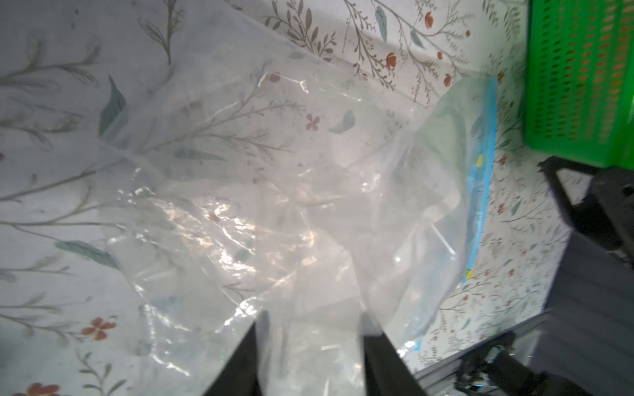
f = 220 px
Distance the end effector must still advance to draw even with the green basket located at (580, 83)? about 20.3 cm
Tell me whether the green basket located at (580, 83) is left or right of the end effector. right
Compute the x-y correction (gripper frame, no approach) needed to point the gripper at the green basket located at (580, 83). 28.4 cm right, 8.3 cm up
